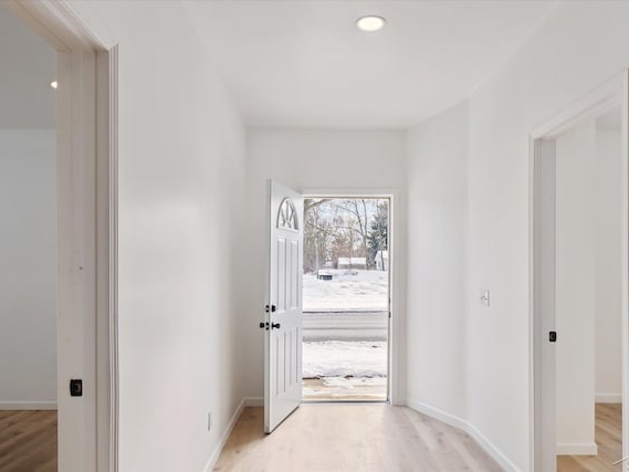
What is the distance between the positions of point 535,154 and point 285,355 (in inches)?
99.9

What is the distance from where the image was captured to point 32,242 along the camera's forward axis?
14.4ft

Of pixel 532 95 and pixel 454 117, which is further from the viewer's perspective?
pixel 454 117

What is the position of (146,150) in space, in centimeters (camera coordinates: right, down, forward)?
(-65, -33, 192)

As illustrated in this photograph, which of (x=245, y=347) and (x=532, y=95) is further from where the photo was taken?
(x=245, y=347)

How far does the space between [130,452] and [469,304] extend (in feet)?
9.16

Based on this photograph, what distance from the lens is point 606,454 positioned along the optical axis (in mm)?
3319

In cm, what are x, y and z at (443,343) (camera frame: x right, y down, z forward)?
(109, 90, 411)

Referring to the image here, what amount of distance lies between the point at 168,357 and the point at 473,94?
2.91 metres

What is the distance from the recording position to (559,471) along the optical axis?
3067mm

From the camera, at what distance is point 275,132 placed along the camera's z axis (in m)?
4.72

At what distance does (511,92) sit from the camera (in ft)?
9.93

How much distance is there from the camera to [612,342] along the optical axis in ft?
15.2

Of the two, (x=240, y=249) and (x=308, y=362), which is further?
(x=308, y=362)

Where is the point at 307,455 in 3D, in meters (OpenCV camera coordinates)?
(-0.04, 1.50, 3.34)

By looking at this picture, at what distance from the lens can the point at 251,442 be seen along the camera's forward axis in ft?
11.9

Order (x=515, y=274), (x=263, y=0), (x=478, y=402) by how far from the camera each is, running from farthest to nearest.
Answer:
1. (x=478, y=402)
2. (x=515, y=274)
3. (x=263, y=0)

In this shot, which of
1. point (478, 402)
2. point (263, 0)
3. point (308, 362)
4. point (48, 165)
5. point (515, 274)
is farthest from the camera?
point (308, 362)

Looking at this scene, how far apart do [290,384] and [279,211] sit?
1505mm

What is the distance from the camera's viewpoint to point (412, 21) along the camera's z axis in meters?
2.54

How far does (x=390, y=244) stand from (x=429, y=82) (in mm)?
1657

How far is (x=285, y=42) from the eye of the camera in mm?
2809

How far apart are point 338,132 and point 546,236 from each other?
98.5 inches
